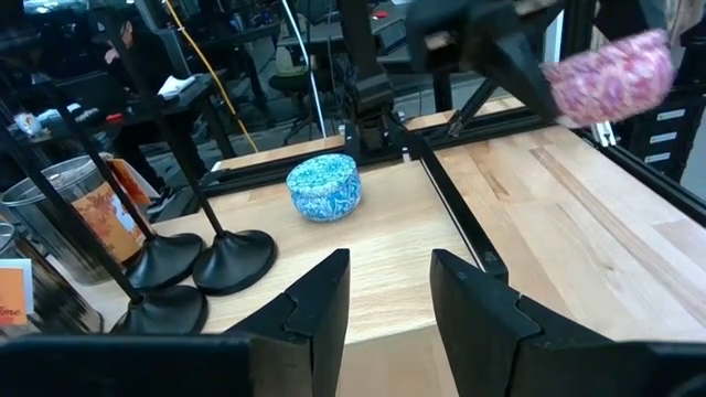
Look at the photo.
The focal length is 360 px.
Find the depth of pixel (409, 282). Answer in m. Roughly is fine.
Estimated at 0.24 m.
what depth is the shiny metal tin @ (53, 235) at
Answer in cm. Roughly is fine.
28 cm from the camera.
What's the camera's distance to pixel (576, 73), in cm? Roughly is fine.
Maybe 22 cm.
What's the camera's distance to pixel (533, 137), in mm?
Approximately 673 mm.
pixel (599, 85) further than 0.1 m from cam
yep
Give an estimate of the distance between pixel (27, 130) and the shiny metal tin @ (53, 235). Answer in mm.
Looks like 2526 mm.
